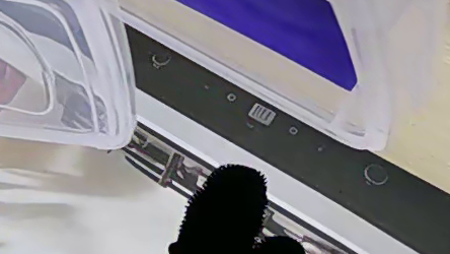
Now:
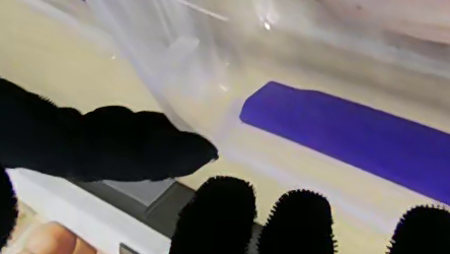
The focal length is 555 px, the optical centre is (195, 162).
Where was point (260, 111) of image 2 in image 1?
out of view
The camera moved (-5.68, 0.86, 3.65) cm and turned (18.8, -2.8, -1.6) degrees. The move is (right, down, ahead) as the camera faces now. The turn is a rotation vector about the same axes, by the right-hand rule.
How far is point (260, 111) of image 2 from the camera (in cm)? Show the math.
Match in image 1: out of view, so can't triangulate
Depth by eye ≈ 27.4 cm
